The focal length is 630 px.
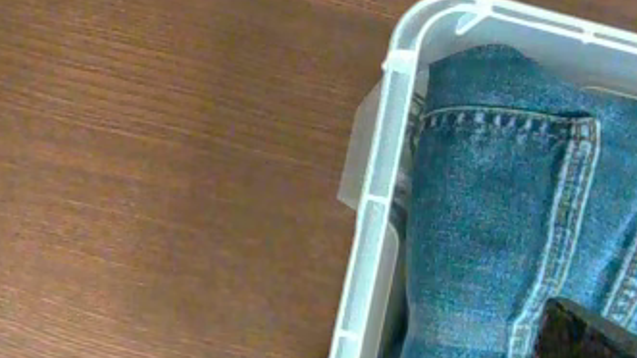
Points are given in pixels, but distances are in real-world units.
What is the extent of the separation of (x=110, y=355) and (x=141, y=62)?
16.8cm

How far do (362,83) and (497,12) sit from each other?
0.134 m

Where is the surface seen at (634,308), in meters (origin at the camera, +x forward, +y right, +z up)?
(0.284, 0.130, -0.053)

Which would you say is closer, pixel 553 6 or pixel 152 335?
pixel 152 335

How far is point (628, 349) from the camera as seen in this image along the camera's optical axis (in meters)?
0.083

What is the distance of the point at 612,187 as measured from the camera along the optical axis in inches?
10.72

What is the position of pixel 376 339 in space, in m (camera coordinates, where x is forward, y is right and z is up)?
(0.260, 0.022, -0.063)

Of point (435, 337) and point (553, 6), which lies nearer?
point (435, 337)

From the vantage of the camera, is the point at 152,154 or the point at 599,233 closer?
the point at 599,233

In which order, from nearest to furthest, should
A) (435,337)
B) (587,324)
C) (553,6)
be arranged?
(587,324)
(435,337)
(553,6)

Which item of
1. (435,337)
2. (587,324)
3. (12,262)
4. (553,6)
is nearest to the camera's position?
(587,324)

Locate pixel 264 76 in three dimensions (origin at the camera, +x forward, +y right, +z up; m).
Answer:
(0.369, -0.033, 0.062)

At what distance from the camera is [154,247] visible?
0.354 meters

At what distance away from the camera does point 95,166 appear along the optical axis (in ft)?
1.146

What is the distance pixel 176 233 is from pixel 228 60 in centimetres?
10.6

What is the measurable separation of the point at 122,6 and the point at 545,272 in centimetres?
26.4

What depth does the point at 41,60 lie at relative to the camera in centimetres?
34.5

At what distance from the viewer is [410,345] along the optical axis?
0.852 feet

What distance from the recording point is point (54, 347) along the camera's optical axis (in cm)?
34.3

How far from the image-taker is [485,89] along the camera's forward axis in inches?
10.53

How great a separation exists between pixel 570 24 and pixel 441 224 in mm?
94

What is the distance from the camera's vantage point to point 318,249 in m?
0.372

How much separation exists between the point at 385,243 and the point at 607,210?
3.56 inches
